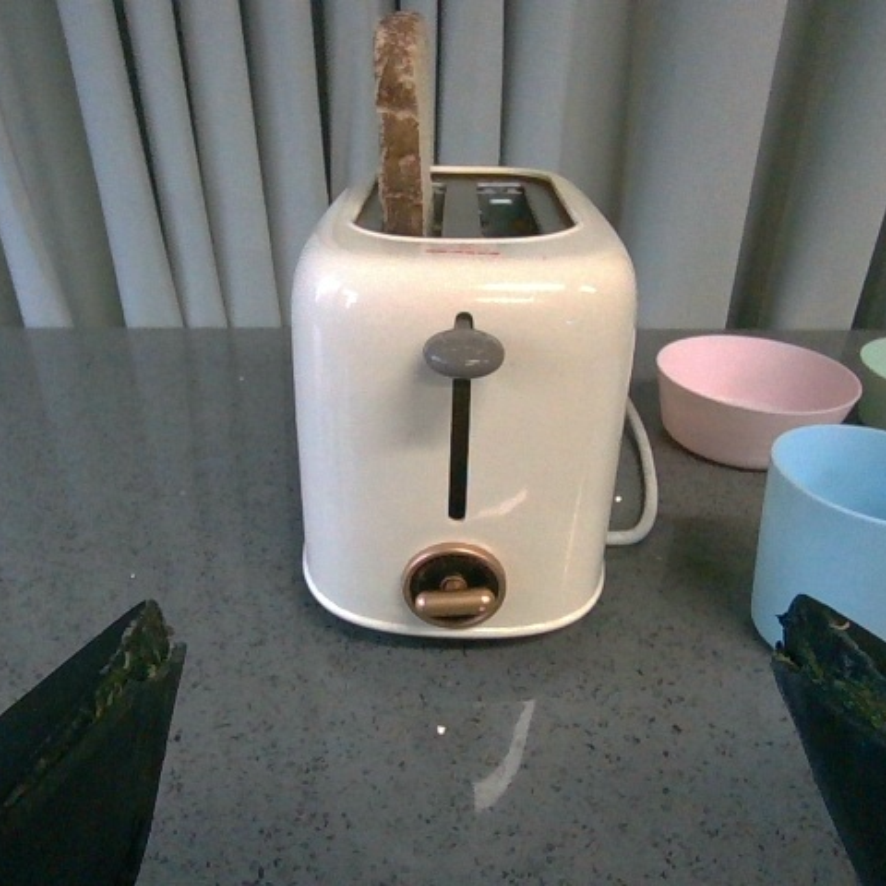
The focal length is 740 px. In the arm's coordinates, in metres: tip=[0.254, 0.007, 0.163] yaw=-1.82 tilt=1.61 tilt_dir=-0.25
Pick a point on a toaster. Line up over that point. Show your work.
Toaster: pixel (462, 425)
Spot straight below the gripper: below the picture
Offset right in the picture ≈ 0.015 m
Offset up in the picture ≈ 0.141 m
Picture right, in the arm's axes = (cos(yaw), sin(yaw)) = (cos(-1.82), sin(-1.82)) = (-0.247, -0.969)
Picture up, in the arm's axes = (-sin(yaw), cos(yaw)) = (0.969, -0.247)
Move = offset right · picture right + offset up · picture up = 0.015 · (-0.247, -0.969) + 0.141 · (0.969, -0.247) = (0.133, -0.049) m
New position = tip + move = (0.254, 0.007) + (0.133, -0.049) = (0.387, -0.042) m
Distance to move = √(0.133² + (-0.049)²) = 0.142 m
Lined up to begin with (within 0.02 m)? 0.142 ≥ 0.02, so no
